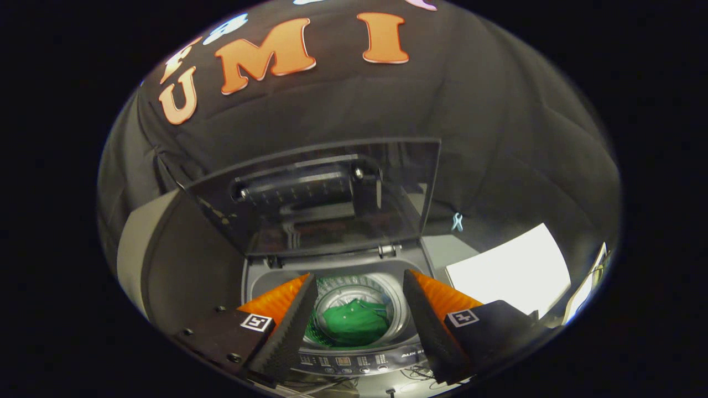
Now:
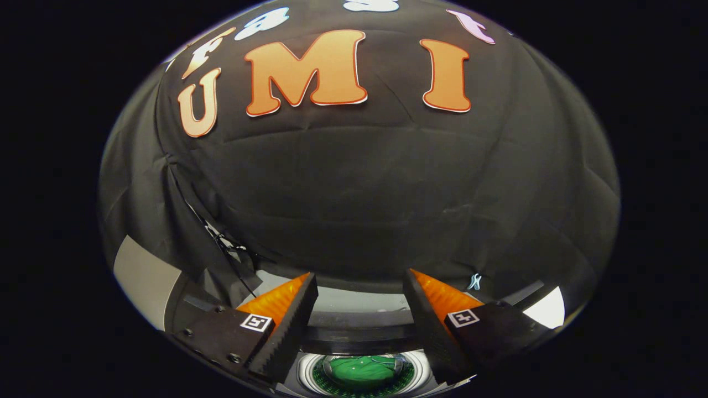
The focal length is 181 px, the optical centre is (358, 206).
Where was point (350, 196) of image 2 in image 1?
[316, 141]
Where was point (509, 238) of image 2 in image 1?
[478, 173]
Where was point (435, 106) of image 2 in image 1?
[375, 61]
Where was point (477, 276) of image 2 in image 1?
[458, 216]
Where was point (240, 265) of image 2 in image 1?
[237, 236]
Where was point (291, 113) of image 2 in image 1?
[257, 85]
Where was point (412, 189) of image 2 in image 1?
[368, 129]
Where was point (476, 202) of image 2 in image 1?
[434, 137]
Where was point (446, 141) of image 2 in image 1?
[390, 85]
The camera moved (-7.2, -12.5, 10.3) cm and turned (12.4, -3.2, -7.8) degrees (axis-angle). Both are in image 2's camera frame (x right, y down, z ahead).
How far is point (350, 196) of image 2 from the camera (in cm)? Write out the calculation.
Match in image 1: (316, 141)
Lens distortion: too large to triangulate
Depth by eye ≈ 63.7 cm
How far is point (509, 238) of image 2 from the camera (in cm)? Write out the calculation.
Match in image 1: (478, 173)
Lens distortion: too large to triangulate
Depth by eye ≈ 66.3 cm
